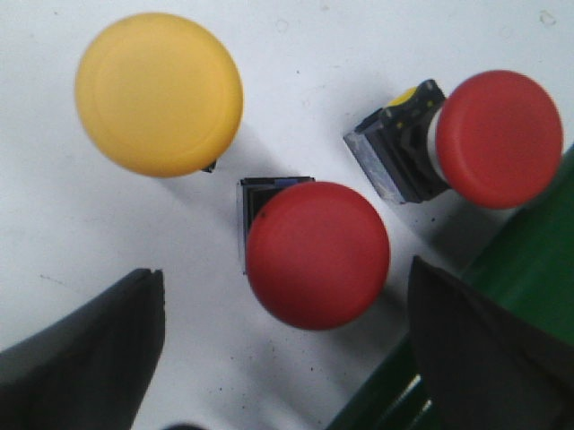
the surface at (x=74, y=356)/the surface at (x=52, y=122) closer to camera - the surface at (x=74, y=356)
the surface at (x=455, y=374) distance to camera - 9.3cm
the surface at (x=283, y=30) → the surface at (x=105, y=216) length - 10.4cm
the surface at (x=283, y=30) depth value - 18.3cm
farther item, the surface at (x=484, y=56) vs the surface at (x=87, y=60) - the surface at (x=484, y=56)
